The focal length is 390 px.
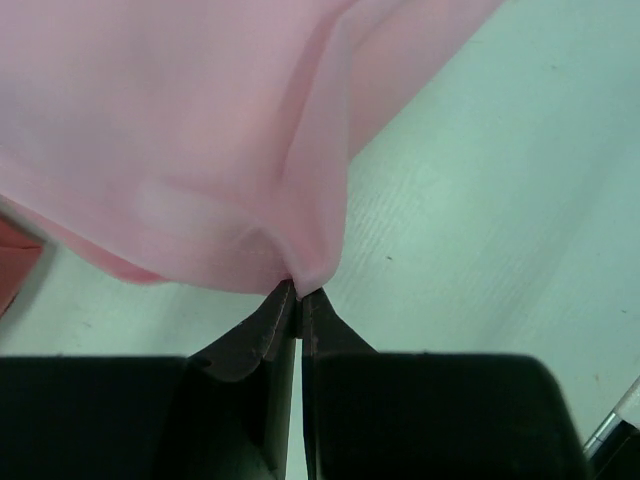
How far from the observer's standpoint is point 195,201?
0.635 feet

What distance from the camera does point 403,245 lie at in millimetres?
216

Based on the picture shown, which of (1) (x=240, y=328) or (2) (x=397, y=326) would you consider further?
(2) (x=397, y=326)

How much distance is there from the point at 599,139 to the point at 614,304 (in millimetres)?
102

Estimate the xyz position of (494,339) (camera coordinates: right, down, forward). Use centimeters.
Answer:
(10.8, 5.6, 23.5)

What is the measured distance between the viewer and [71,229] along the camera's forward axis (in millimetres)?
194

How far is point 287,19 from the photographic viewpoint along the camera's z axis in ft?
0.584

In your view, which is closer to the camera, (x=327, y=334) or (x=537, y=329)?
(x=327, y=334)

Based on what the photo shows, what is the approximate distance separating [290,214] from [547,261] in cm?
15.3

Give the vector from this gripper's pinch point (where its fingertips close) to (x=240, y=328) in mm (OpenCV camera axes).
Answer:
(-13, 3, -53)

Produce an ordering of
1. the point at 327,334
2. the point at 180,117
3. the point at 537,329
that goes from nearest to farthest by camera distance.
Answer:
1. the point at 327,334
2. the point at 180,117
3. the point at 537,329

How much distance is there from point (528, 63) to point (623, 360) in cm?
19.6

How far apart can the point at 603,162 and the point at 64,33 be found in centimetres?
27.8

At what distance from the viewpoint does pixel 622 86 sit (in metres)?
0.204

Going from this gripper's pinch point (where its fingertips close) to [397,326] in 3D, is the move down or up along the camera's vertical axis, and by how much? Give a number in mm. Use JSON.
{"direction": "down", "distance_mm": 30}

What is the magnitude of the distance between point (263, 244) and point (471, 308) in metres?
0.128

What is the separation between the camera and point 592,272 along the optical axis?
23.0 cm

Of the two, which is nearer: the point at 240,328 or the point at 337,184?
the point at 240,328

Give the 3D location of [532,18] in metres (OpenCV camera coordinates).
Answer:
(0.107, -0.113, 0.192)

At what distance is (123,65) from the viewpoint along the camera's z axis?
7.01 inches

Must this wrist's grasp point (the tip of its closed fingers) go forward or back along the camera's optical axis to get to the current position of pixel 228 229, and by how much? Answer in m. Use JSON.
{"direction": "forward", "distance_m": 0.048}

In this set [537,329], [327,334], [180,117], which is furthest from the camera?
[537,329]

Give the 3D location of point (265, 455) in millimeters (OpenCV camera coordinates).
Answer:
(-9, 37, 69)

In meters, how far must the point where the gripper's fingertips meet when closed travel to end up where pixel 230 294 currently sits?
0.076

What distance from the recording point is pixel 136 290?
0.208 meters

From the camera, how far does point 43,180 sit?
191mm

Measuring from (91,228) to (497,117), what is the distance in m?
0.216
